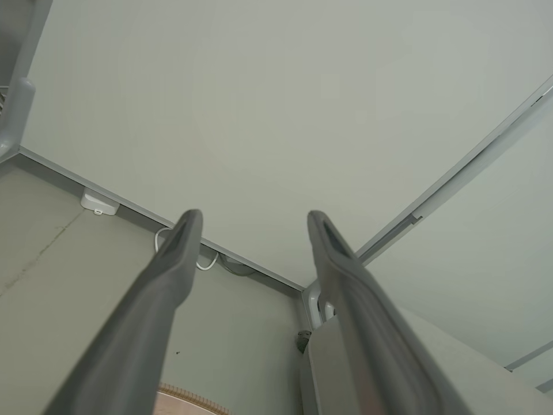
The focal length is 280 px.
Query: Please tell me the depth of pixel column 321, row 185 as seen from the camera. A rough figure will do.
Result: approximately 77 cm
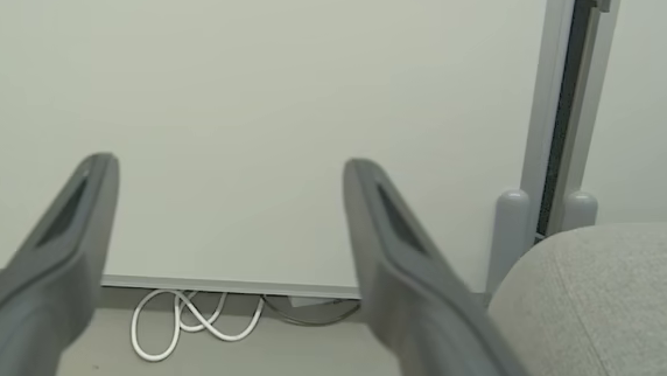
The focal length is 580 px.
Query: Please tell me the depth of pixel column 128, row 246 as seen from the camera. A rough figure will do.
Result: approximately 83 cm
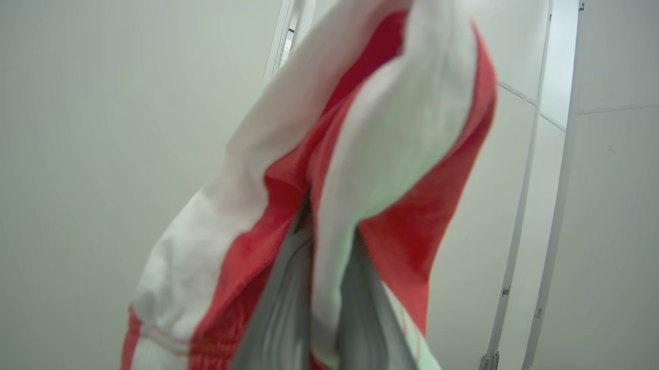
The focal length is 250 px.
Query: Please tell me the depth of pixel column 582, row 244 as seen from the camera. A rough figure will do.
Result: approximately 83 cm
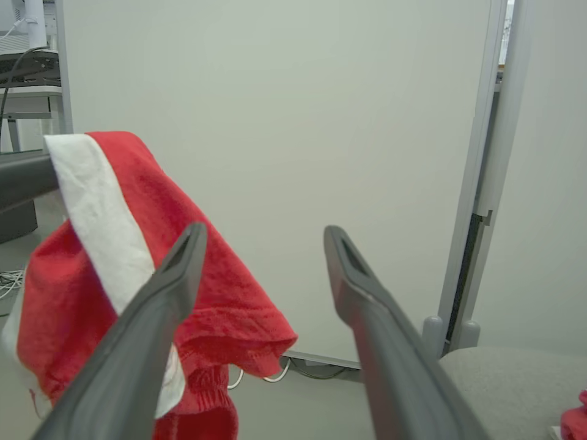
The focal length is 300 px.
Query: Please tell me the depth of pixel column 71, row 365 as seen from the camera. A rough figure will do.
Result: approximately 12 cm
